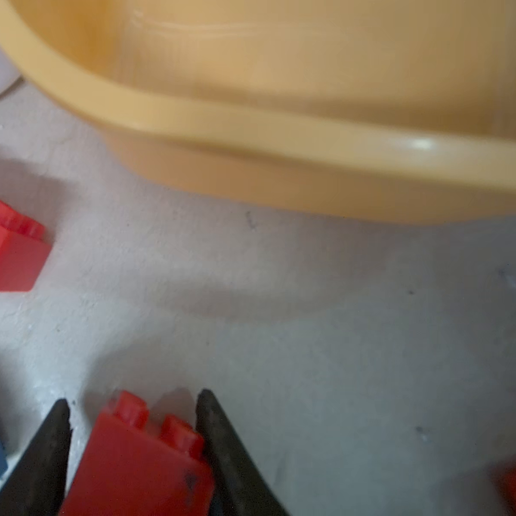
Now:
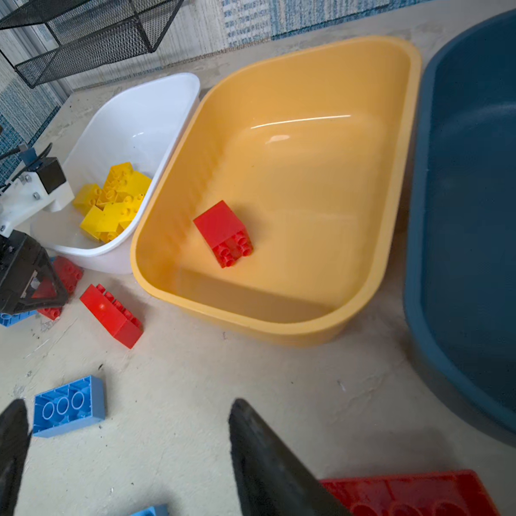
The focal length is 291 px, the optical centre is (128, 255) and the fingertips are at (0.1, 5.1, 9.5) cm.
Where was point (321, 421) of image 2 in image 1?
[475, 355]
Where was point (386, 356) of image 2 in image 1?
out of view
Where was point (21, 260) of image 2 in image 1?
out of view
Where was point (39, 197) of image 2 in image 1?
out of view
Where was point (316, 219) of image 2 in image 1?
out of view
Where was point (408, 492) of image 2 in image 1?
out of view
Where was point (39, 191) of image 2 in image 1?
out of view
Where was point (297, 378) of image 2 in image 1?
[421, 282]
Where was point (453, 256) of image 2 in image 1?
out of view
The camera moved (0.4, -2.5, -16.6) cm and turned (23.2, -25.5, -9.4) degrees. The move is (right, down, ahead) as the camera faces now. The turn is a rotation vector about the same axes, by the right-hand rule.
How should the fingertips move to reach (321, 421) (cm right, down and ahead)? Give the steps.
Match in image 1: (475, 355)
Lens distortion: small
Corrected for the turn = (475, 355) rotated by (-23.2, 25.5, 9.4) degrees = (2446, 1623)
Parallax in x = 2446 - 321 = 2125 px
Pixels from centre = 2446 - 128 = 2318 px
Depth = (focal length * move right - pixels from centre * move ahead) / parallax = (291 * 0.4 - 2318 * (-16.6)) / 2125 = (116.4 - (-38478.8)) / 2125 = 38595.2 / 2125 = 18.2 cm
Right of the camera: about 12.1 cm
Down from the camera: about 9.7 cm
Offset = (right, down, depth) - fingertips = (12.1, 9.7, 18.2) - (0.1, 5.1, 9.5) = (12.0, 4.6, 8.7) cm
Between the fingers? no
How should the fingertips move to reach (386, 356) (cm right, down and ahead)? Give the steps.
Match in image 1: out of view, so can't triangulate
Depth by eye: about 18.1 cm
Right of the camera: about 16.2 cm
Down from the camera: about 5.9 cm
Offset = (right, down, depth) - fingertips = (16.2, 5.9, 18.1) - (0.1, 5.1, 9.5) = (16.1, 0.8, 8.6) cm
Between the fingers? no
